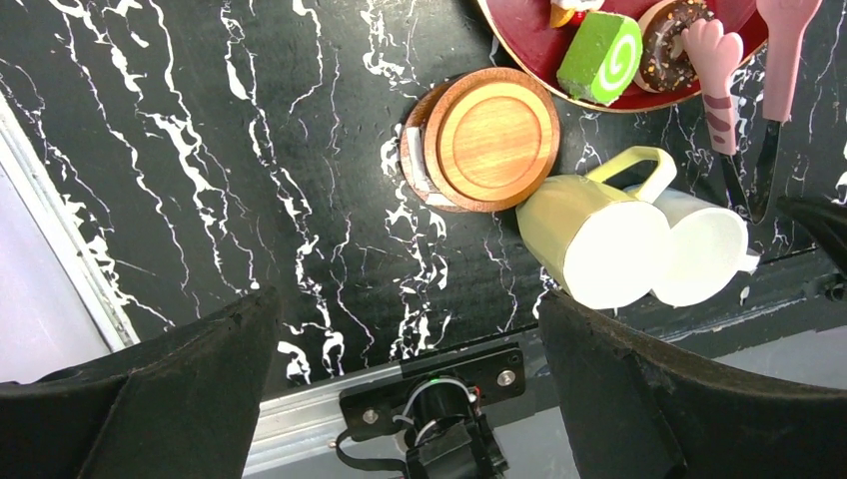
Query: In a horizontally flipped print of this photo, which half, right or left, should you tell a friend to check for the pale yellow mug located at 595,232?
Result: left
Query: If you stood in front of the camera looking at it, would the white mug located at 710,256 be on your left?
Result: yes
